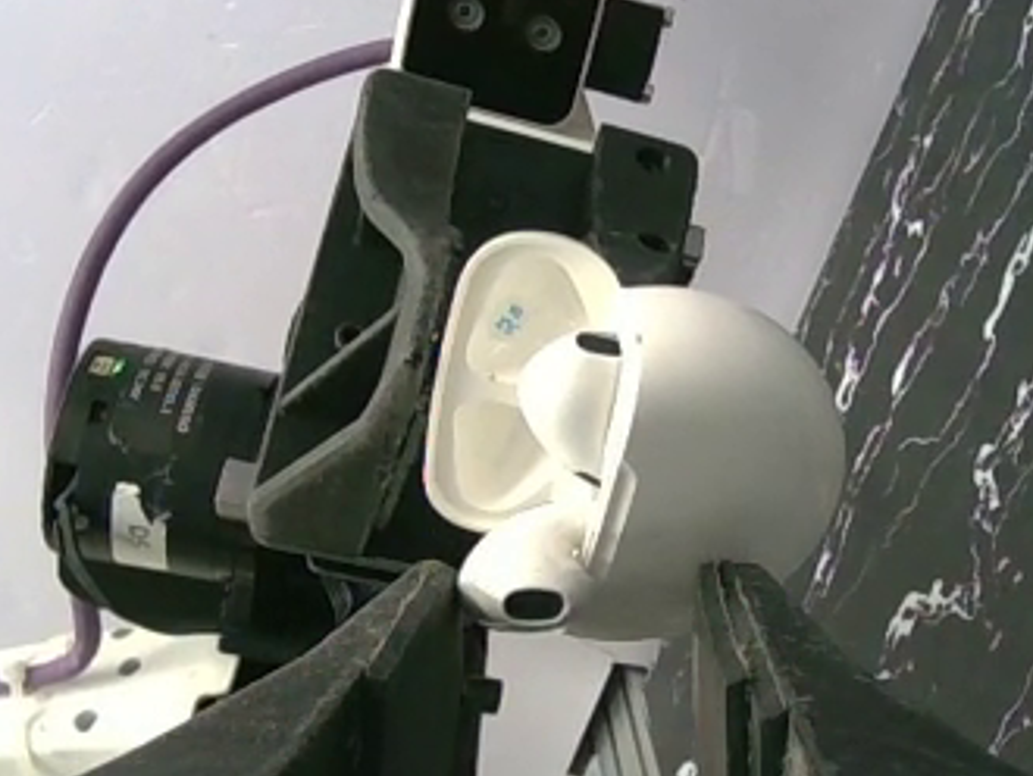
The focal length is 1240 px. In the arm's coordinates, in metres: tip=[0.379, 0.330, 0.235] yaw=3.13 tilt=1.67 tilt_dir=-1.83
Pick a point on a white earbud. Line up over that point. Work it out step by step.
White earbud: at (527, 580)
Going straight down, the gripper lands at: (577, 581)
Gap right in the picture: about 0.000 m
Gap up in the picture: about -0.002 m
Picture right, in the arm's axes = (cos(yaw), sin(yaw)) = (cos(3.13), sin(3.13)) = (-1.000, 0.012)
Picture up, in the arm's axes = (-sin(yaw), cos(yaw)) = (-0.012, -1.000)
Move = gap right * picture right + gap up * picture up = 0.000 * (-1.000, 0.012) + (-0.002) * (-0.012, -1.000) = (0.000, 0.002) m
Goal = tip + move = (0.379, 0.330) + (0.000, 0.002) = (0.379, 0.332) m
Distance to move = sqrt(0.000^2 + 0.002^2) = 0.002 m
Lined up already (within 0.02 m)? 0.002 < 0.02, so yes
